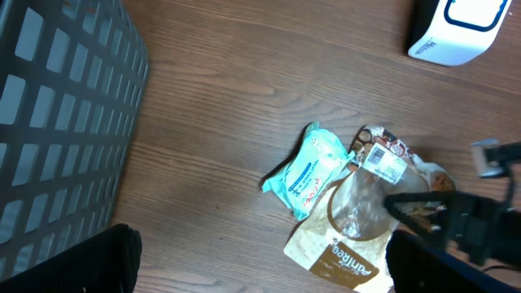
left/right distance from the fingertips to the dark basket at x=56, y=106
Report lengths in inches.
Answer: To be in line with the dark basket at x=56, y=106, the fingertips should slide 5.6 inches to the left.
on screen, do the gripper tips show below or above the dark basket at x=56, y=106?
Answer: The gripper tips appear below the dark basket at x=56, y=106 in the picture.
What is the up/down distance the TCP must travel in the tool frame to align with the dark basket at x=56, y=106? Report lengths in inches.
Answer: On the wrist cam picture, the dark basket at x=56, y=106 is away from where the fingers aim, vertically, by 0.7 inches up.
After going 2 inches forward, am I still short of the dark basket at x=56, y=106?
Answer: Yes.
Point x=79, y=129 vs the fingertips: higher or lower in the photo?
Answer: Point x=79, y=129 is higher in the photo.
